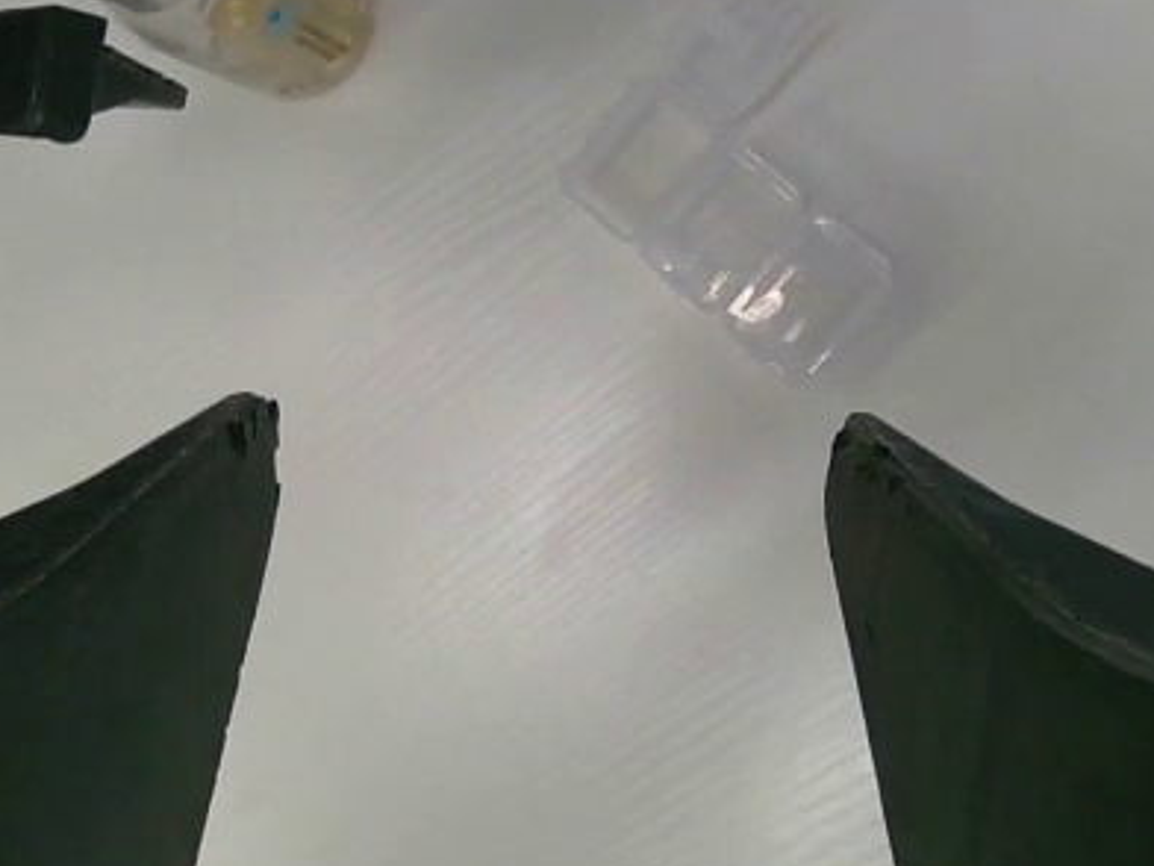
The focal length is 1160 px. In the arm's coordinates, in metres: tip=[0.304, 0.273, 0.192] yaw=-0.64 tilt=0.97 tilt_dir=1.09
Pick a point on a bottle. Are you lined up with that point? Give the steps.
Bottle: at (263, 1)
Where the gripper would land, going straight down: (700, 409)
Error right in the picture ≈ -0.102 m
Error up in the picture ≈ 0.101 m
Picture right, in the arm's axes = (cos(yaw), sin(yaw)) = (cos(-0.64), sin(-0.64)) = (0.802, -0.597)
Picture up, in the arm's axes = (-sin(yaw), cos(yaw)) = (0.597, 0.802)
Move = error right × picture right + error up × picture up = -0.102 × (0.802, -0.597) + 0.101 × (0.597, 0.802) = (-0.022, 0.142) m
Target = tip + move = (0.304, 0.273) + (-0.022, 0.142) = (0.282, 0.415) m
Distance to move = √((-0.022)² + 0.142²) = 0.144 m
Lined up (within 0.02 m)? 0.144 ≥ 0.02, so no
